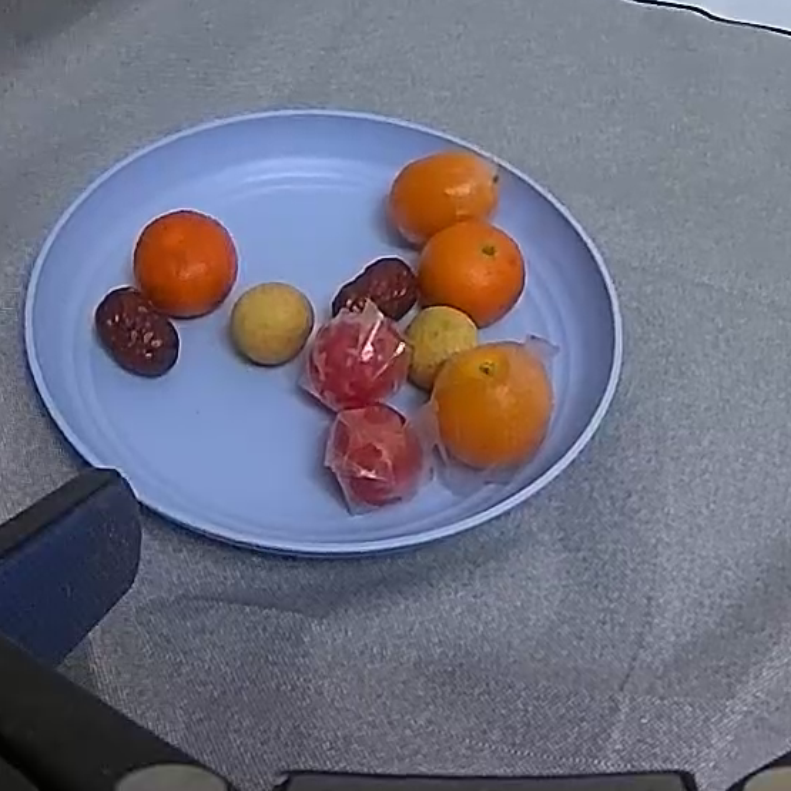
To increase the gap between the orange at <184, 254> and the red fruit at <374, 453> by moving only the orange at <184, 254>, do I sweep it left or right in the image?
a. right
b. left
b
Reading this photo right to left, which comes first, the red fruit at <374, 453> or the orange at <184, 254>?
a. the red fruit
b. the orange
a
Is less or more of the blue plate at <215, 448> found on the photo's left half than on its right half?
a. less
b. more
b
